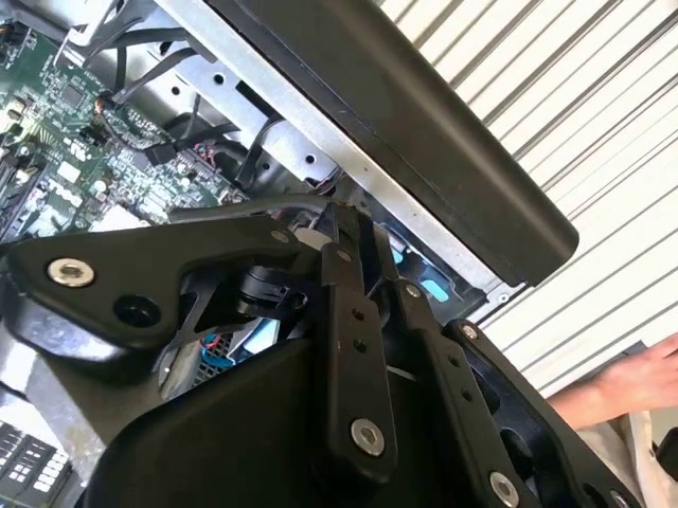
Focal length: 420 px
Prompt: Tell me the distance from the camera to the surface at [432, 400].
Response: 3.3 in

Prompt: Give the depth of the surface at [640, 356] relative to the camera.
Response: 21.9 in

Prompt: From the surface at [640, 356], how far is the surface at [566, 465]?
Response: 23.7 in

